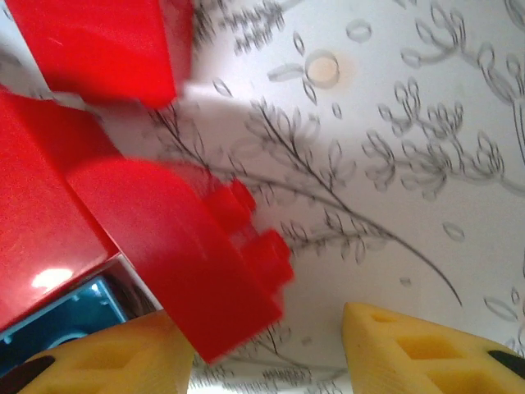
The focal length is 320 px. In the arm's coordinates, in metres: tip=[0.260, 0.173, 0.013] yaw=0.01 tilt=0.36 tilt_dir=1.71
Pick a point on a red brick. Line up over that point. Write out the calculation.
Red brick: pixel (181, 247)
Going straight down, the gripper lands at: (269, 314)
Gap right in the image ≈ -0.016 m
Gap up in the image ≈ 0.028 m
Image right, in the arm's axes = (cos(yaw), sin(yaw)) = (cos(0.01), sin(0.01)) = (1.000, 0.010)
Image up, in the arm's axes = (-sin(yaw), cos(yaw)) = (-0.010, 1.000)
Move = gap right * image right + gap up * image up = -0.016 * (1.000, 0.010) + 0.028 * (-0.010, 1.000) = (-0.016, 0.028) m
Goal = tip + move = (0.260, 0.173) + (-0.016, 0.028) = (0.244, 0.201) m
Distance to move = sqrt((-0.016)^2 + 0.028^2) = 0.032 m
Already lined up (within 0.02 m)? 0.032 >= 0.02, so no
